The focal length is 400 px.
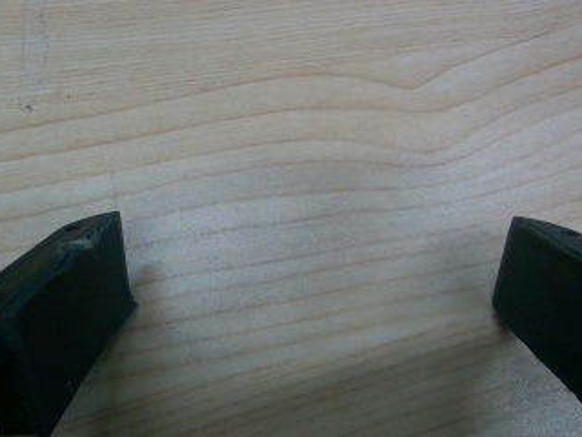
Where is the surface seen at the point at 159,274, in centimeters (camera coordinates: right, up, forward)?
(-3.5, -1.5, 10.2)

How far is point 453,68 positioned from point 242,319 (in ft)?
0.347

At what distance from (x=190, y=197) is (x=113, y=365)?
47 millimetres

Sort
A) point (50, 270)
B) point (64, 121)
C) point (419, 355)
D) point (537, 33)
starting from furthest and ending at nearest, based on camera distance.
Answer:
point (537, 33)
point (64, 121)
point (419, 355)
point (50, 270)

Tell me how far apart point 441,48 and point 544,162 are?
5.1 centimetres

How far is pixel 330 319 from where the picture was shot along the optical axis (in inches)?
3.91

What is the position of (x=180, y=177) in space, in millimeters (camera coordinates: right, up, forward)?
(-32, 12, 114)

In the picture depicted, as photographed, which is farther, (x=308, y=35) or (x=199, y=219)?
(x=308, y=35)

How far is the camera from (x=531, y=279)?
2.94 inches

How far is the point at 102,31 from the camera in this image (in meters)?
0.135

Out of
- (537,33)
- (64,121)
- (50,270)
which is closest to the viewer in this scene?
(50,270)

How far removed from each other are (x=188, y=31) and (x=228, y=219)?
0.239 feet

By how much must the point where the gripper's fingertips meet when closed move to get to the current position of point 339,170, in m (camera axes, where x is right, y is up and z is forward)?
(0.009, 0.022, 0.004)

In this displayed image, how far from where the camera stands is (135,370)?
0.092 m

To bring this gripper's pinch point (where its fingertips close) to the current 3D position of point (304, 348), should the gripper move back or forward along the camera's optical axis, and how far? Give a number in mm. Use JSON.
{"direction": "back", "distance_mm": 18}

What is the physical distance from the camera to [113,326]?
0.081 metres

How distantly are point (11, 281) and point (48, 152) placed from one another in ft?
0.229

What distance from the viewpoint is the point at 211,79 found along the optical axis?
0.422 ft

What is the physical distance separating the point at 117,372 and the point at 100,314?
26 mm

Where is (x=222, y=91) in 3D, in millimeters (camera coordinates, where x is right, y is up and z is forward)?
(-22, 41, 127)

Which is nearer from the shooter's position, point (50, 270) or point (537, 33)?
point (50, 270)

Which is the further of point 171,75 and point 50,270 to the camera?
point 171,75

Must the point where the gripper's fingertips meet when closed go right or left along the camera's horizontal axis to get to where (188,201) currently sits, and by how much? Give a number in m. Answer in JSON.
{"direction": "left", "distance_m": 0.034}

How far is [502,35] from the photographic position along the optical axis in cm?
14.0

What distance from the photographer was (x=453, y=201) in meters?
0.115

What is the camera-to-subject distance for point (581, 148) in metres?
0.121

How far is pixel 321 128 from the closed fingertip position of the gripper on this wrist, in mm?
37
